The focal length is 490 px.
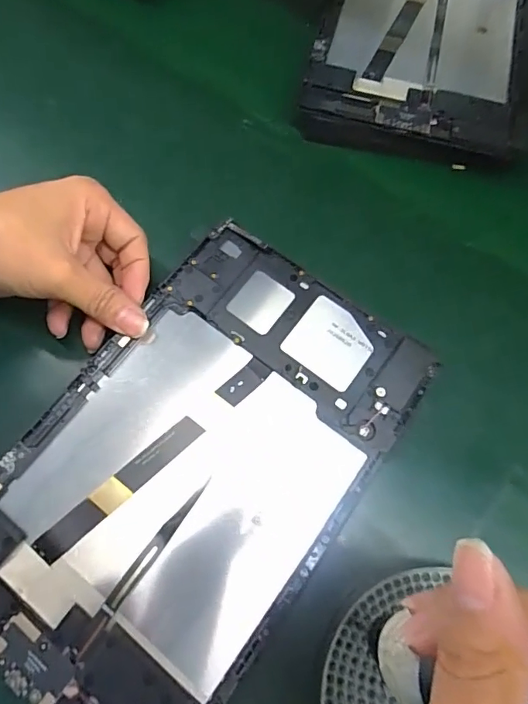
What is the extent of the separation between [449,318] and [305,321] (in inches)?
3.85

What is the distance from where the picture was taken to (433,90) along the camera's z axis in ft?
1.119

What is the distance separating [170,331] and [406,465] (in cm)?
21.6

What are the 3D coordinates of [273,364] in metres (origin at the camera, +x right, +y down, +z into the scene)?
(0.005, 0.006, 0.265)

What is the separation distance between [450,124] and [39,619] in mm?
371

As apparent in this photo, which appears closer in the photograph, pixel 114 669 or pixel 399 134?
pixel 114 669

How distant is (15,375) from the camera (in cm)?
28.3

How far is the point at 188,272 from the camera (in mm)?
277

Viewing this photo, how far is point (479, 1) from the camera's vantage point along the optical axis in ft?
1.242

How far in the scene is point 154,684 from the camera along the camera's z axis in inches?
8.58

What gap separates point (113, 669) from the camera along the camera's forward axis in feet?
0.717

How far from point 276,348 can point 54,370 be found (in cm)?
13.5

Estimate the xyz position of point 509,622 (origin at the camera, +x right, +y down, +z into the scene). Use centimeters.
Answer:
(6.2, 6.8, 13.5)

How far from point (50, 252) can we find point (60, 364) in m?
0.086

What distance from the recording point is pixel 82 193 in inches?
9.78

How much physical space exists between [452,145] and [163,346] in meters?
0.264

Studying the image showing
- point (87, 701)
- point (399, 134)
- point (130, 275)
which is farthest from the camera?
point (399, 134)

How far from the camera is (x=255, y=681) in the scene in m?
0.252

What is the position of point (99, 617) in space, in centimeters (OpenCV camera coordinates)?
(-7.3, 11.6, 22.1)

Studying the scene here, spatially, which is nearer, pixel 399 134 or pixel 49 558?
pixel 49 558

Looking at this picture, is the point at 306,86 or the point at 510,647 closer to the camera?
the point at 510,647

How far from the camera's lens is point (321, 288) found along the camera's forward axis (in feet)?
0.918

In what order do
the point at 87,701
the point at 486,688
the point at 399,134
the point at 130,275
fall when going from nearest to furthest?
1. the point at 486,688
2. the point at 87,701
3. the point at 130,275
4. the point at 399,134
